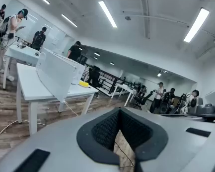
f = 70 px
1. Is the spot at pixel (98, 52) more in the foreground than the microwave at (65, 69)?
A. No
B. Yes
A
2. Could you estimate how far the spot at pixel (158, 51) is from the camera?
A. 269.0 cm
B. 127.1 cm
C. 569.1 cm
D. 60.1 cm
A
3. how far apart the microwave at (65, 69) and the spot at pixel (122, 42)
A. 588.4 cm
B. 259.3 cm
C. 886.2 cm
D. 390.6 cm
D
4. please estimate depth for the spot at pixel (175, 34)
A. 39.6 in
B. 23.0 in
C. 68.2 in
C
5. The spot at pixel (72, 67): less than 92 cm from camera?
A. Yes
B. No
A
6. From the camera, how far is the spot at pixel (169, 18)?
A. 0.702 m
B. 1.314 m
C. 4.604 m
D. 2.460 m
B
